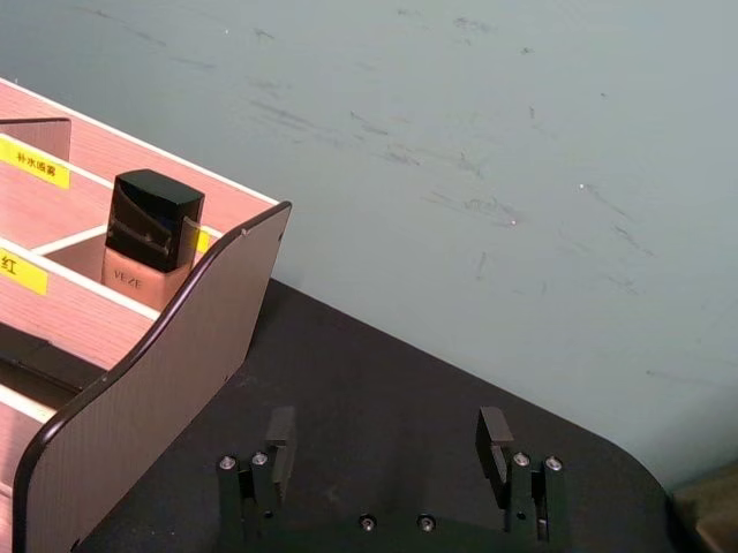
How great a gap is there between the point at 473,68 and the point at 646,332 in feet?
0.931

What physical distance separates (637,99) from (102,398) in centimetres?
40.8

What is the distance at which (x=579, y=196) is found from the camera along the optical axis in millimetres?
390

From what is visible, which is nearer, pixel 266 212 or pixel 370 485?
pixel 266 212

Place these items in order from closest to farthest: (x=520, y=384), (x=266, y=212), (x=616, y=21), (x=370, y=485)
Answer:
(x=266, y=212)
(x=370, y=485)
(x=616, y=21)
(x=520, y=384)

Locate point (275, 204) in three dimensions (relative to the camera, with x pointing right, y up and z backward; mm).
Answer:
(-59, 47, -294)

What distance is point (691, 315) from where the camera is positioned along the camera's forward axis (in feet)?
1.311

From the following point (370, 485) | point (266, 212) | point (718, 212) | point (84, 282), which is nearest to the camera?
point (84, 282)

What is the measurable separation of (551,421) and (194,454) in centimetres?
32.7

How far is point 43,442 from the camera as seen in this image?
0.495 ft

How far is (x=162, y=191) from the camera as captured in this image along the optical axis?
22.3 cm

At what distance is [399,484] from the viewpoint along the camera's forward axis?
30.6 centimetres

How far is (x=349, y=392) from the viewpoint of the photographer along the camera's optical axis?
1.209ft

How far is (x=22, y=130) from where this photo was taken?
0.904ft

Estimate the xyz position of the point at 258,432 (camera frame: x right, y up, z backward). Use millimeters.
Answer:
(-72, -104, -302)

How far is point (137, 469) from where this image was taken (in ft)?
0.783

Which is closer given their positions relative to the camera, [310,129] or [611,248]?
[611,248]

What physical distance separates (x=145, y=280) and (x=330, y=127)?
0.249m

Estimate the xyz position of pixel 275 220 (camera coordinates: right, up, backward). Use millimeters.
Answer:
(-55, 34, -275)

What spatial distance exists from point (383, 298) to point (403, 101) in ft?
0.631

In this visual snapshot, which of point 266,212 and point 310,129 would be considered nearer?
point 266,212

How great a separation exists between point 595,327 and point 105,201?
41.3cm

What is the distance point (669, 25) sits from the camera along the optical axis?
33.3cm
